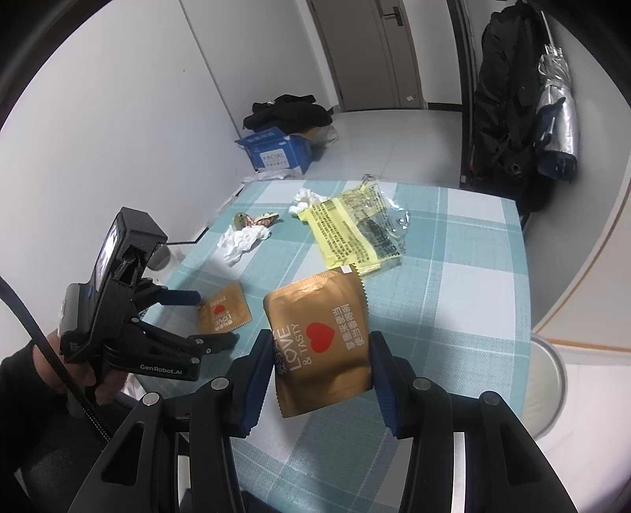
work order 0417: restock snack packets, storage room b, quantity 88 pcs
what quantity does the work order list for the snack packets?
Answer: the work order lists 88 pcs.
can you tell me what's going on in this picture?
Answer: a black gripper is holding a small packet over a table with wrappers and crumpled tissues on it, while someone's hand holds another gripper device on the left.
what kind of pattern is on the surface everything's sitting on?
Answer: blue-green and white checks
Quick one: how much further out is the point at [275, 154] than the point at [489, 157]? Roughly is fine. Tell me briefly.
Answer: Roughly 87 cm farther from the camera.
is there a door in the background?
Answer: yes, there is
